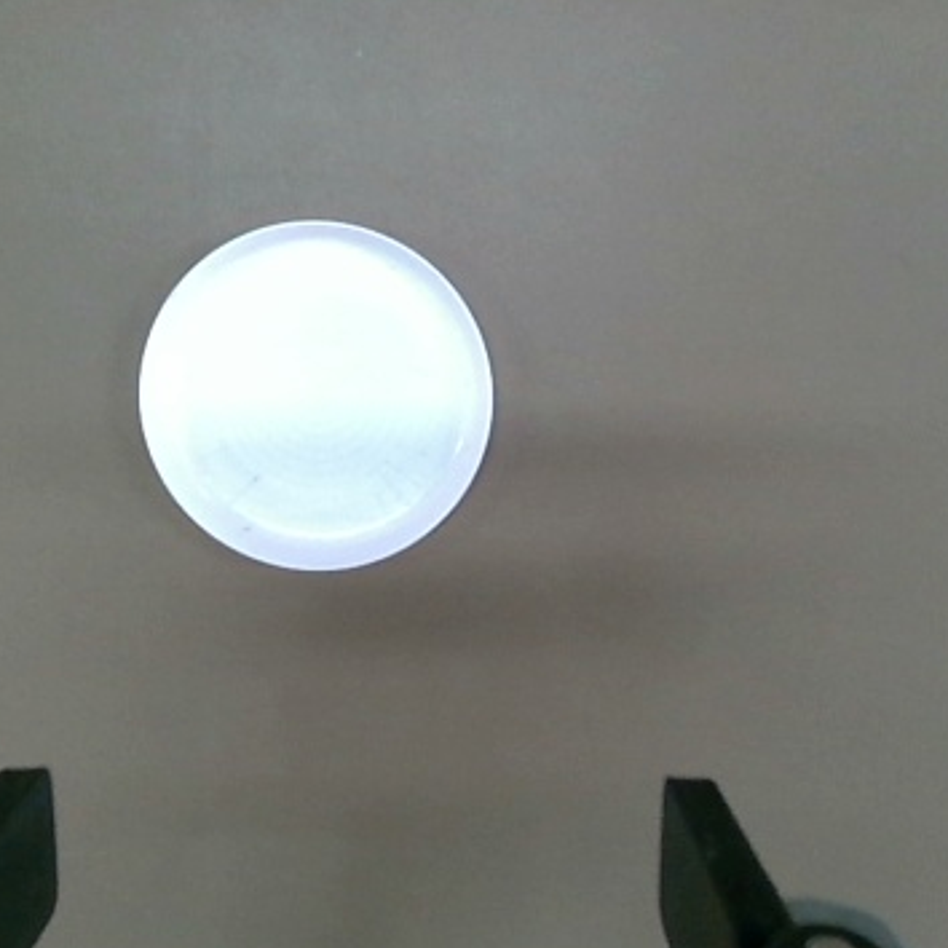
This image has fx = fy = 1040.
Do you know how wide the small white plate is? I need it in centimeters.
18.4cm.
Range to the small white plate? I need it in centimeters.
55.3cm.
